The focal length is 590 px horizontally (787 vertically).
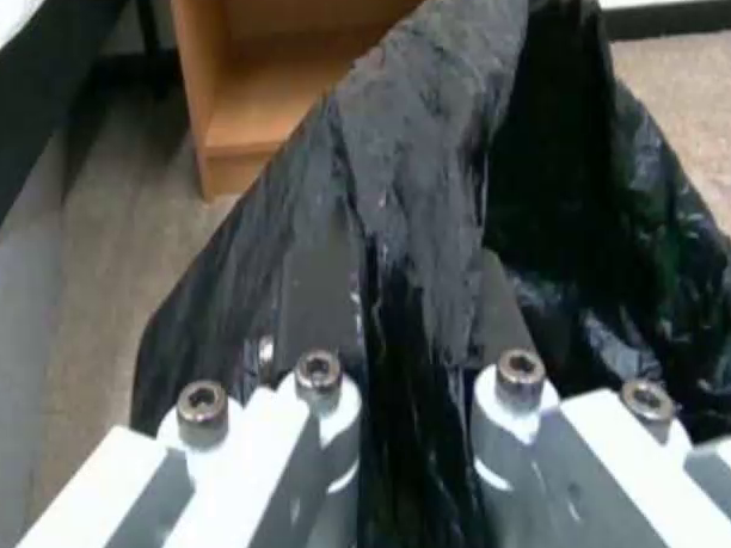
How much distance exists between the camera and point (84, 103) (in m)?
1.044

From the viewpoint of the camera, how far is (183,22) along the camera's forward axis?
2.333ft

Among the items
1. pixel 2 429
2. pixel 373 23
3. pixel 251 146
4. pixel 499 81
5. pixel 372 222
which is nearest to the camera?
pixel 372 222

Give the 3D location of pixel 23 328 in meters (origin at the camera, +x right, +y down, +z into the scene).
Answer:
(-0.339, 0.041, 0.557)

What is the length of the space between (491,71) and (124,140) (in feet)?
3.035

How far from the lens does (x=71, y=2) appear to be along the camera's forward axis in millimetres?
597

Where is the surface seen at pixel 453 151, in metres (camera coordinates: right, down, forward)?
(0.019, -0.021, 0.130)

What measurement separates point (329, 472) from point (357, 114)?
72 millimetres

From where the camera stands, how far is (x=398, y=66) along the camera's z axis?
15.1cm

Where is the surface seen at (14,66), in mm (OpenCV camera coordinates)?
(-305, -136, 481)

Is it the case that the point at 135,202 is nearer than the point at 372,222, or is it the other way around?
the point at 372,222

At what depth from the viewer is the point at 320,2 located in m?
1.024

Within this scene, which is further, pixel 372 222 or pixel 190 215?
pixel 190 215

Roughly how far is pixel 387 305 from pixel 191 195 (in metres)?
0.780

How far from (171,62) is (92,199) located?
316mm

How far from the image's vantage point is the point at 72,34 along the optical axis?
24.03 inches

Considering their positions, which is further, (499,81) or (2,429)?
(2,429)

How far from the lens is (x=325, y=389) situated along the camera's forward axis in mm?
92

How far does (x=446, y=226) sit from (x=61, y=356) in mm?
649

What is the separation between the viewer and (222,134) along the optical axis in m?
0.817

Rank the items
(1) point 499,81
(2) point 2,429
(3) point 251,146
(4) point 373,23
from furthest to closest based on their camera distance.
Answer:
(4) point 373,23 → (3) point 251,146 → (2) point 2,429 → (1) point 499,81

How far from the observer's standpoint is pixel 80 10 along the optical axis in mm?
629

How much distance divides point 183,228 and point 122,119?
30.6cm
